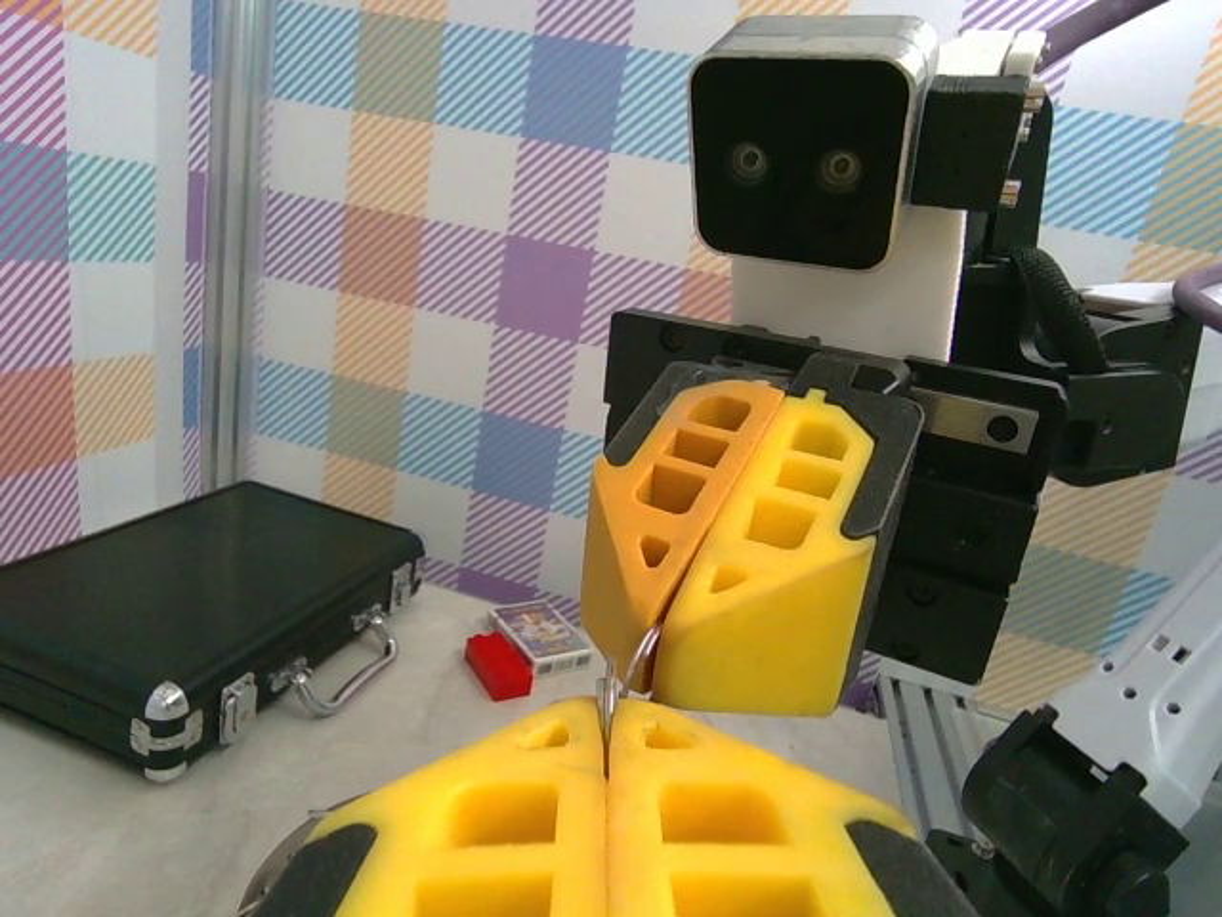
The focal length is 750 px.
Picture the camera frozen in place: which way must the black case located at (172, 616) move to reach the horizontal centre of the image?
right

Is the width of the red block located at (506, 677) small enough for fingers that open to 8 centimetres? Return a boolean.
true

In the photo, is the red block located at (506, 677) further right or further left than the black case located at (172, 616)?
right

